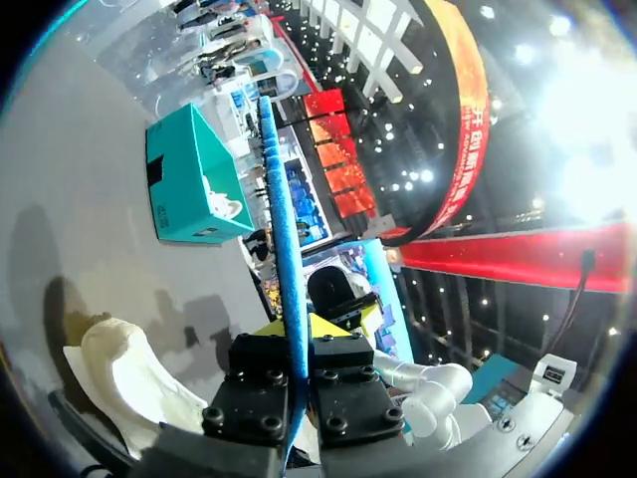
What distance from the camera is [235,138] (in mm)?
4477

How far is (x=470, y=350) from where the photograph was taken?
4.293 m

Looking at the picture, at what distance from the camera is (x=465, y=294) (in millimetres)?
4457

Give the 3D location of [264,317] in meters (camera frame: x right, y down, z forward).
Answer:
(-0.219, 0.364, 0.912)

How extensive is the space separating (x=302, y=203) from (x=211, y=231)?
6.395 metres

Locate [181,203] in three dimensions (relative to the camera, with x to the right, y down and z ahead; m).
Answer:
(-0.256, -0.068, 0.355)

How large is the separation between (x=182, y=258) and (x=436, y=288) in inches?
271.33

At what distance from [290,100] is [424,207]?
5.723 m

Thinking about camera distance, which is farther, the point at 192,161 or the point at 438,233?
the point at 438,233

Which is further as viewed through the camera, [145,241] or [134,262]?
[145,241]

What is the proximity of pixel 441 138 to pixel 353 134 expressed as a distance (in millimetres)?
3631

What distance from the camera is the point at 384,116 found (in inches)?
205.30

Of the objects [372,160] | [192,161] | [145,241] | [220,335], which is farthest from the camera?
[372,160]

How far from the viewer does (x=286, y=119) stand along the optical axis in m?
6.458

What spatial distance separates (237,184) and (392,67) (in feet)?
19.719

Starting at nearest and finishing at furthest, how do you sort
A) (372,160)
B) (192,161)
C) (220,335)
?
(192,161), (220,335), (372,160)

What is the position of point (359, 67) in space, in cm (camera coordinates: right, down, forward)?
(155.1, -551.9, 499.8)

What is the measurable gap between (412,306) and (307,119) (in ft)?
25.238

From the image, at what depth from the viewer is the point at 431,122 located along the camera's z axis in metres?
3.825

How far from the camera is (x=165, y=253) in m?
0.367

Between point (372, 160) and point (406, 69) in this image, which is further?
point (372, 160)

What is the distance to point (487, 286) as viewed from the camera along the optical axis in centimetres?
370.0

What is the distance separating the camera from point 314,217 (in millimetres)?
6807
